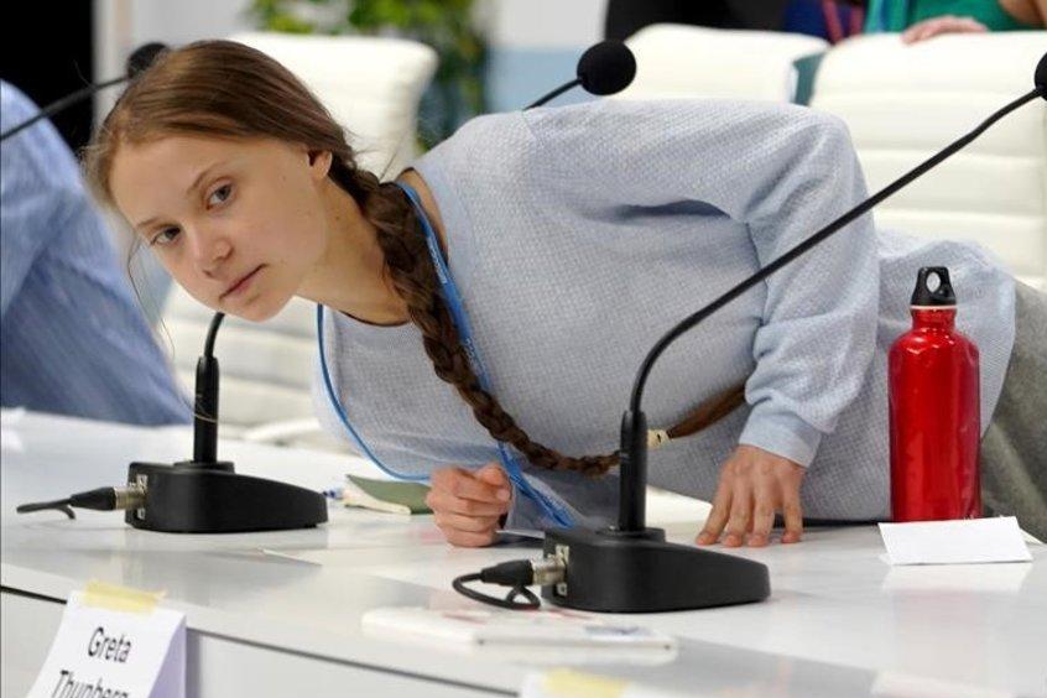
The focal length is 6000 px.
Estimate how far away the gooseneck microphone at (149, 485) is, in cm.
462.7
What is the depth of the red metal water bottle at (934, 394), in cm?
450.0
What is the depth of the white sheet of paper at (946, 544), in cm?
440.1
